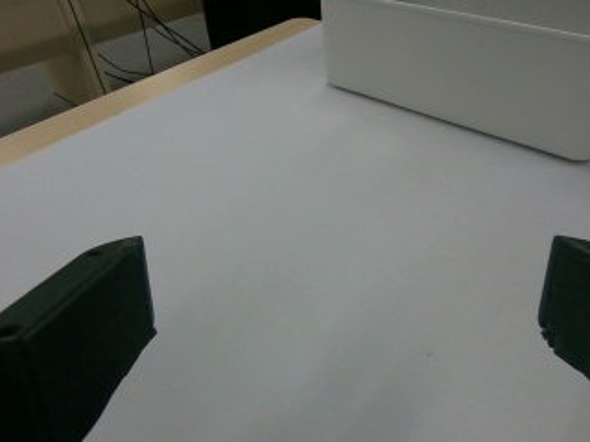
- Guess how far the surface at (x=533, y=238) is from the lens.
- 25.7 centimetres
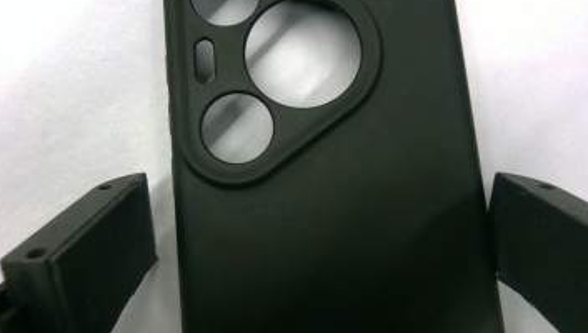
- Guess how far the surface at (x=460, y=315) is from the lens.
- 9.4 centimetres
